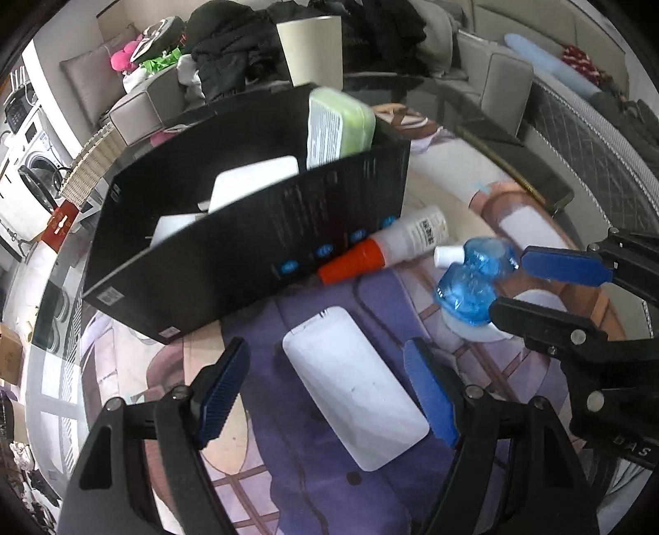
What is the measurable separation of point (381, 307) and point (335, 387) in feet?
0.17

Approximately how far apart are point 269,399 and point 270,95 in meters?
0.20

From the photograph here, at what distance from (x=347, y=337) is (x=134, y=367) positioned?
152 mm

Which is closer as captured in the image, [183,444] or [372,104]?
[183,444]

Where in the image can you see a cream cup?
(311,50)

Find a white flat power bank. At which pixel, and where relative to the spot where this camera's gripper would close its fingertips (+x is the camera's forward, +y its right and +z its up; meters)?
(354, 387), offset (-0.015, 0.013, -0.021)

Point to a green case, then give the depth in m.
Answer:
(338, 128), 0.115 m

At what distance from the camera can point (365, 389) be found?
0.11m

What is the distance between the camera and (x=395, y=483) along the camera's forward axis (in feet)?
0.30

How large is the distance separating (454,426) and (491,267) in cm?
10.4

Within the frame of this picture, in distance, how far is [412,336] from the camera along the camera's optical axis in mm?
130

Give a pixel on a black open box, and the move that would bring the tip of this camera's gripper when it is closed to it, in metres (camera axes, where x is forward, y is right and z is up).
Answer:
(247, 231), offset (-0.027, -0.034, 0.053)

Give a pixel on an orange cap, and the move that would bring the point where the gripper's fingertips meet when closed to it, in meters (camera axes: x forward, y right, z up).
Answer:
(360, 262), offset (0.008, 0.018, 0.041)

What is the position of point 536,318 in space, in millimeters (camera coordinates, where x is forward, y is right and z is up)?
(78, 87, -19)

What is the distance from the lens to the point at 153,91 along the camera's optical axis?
1.532 ft

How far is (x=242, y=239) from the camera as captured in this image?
0.348ft

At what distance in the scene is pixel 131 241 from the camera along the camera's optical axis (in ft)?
0.44

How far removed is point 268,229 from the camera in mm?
109

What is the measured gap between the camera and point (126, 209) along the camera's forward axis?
0.457 ft

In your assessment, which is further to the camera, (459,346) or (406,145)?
(459,346)

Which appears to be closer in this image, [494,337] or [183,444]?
[183,444]

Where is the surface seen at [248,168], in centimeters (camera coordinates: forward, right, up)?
(14.7, -5.0, 6.7)
